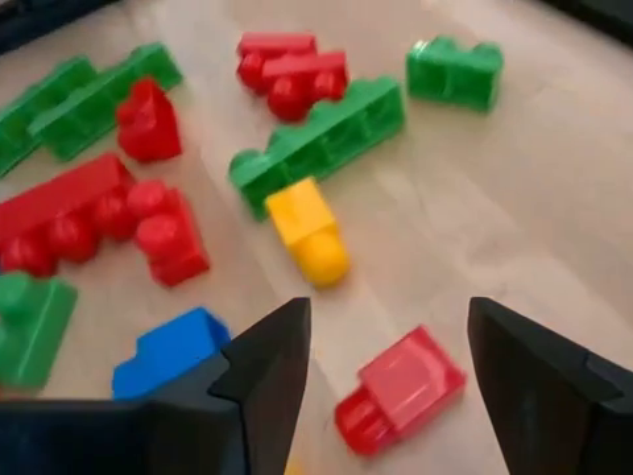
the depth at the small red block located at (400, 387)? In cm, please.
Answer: 17.9 cm
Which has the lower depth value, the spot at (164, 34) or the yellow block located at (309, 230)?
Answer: The yellow block located at (309, 230)
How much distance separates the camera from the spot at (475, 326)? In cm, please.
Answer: 9.7 cm
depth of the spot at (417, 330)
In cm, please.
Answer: 18.8 cm
